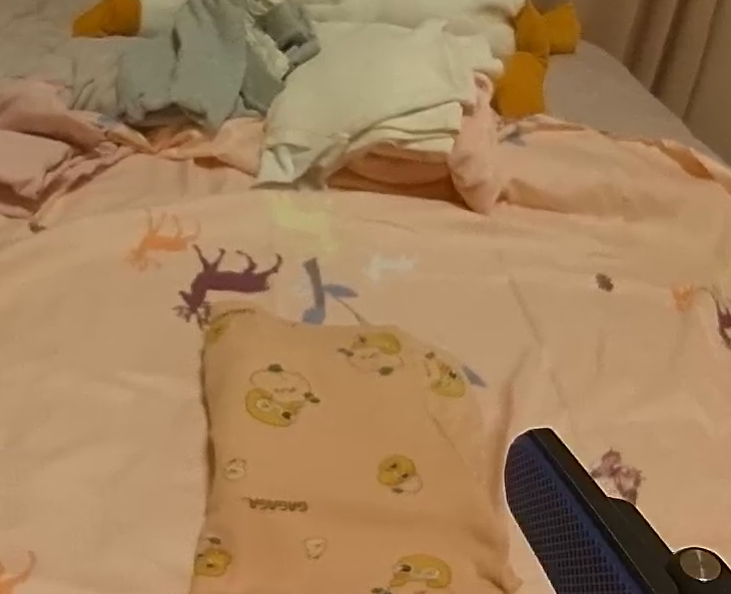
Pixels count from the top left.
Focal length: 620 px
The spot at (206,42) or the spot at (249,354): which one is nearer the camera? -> The spot at (249,354), by the look of it.
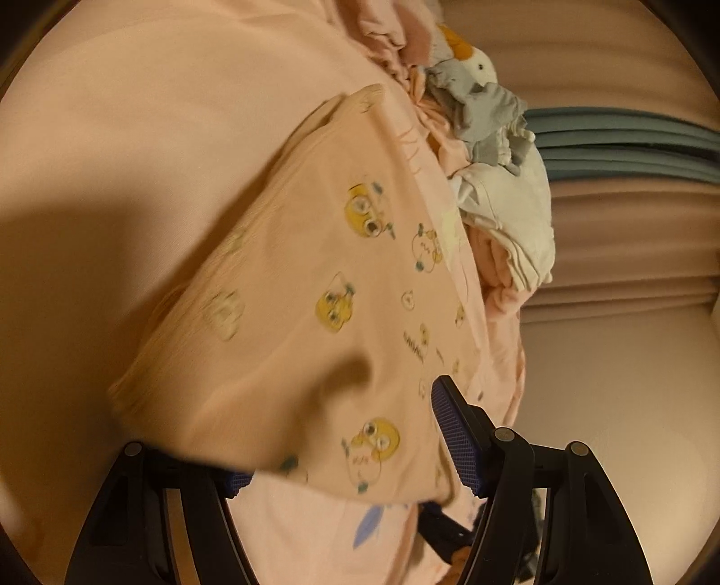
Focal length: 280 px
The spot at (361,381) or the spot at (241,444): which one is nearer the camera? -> The spot at (241,444), by the look of it.
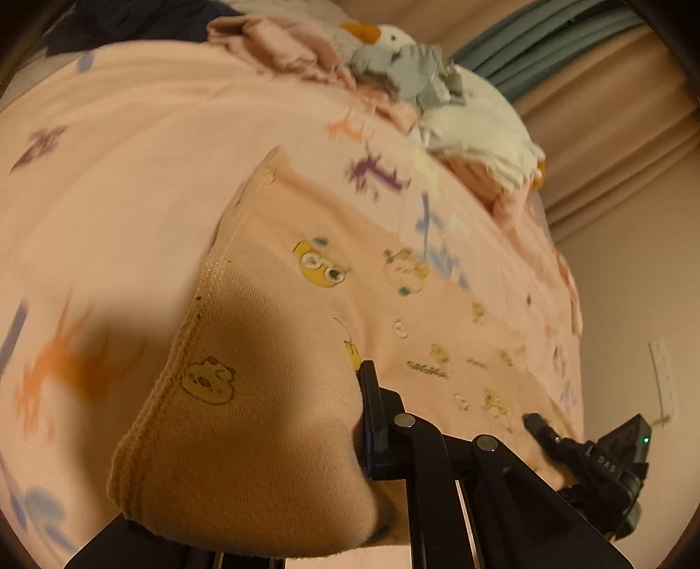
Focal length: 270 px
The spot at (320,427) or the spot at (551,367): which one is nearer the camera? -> The spot at (320,427), by the look of it.
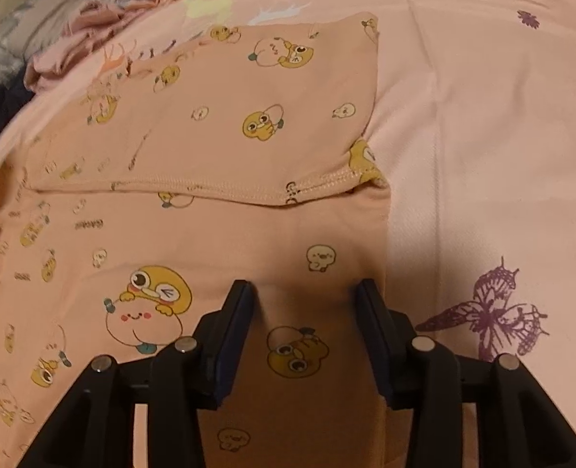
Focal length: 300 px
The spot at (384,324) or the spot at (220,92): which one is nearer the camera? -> The spot at (384,324), by the look of it.
